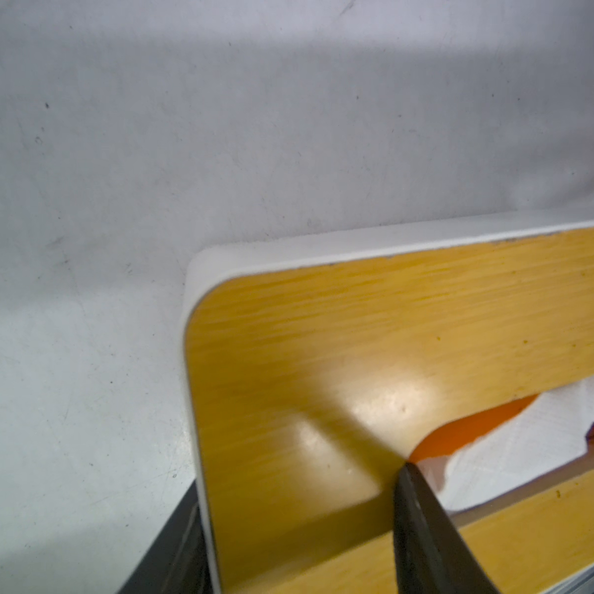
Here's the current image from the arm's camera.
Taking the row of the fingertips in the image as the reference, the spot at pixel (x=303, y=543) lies below it.
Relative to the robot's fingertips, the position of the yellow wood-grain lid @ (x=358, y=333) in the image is higher.
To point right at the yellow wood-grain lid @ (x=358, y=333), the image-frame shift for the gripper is up.
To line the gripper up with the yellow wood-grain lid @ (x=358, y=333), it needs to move 1.6 cm right.
